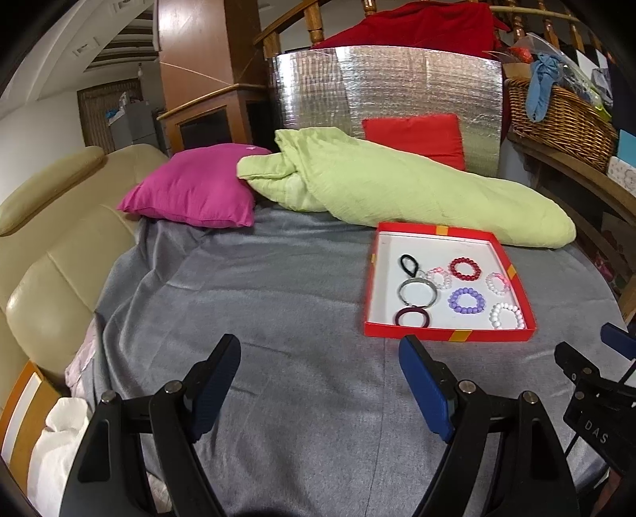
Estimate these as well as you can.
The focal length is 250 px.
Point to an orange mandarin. not found
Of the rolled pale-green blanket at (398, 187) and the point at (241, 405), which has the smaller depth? the point at (241, 405)
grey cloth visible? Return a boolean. true
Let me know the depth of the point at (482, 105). about 659 mm
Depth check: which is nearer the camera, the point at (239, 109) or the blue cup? blue cup not found
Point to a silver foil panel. (382, 88)
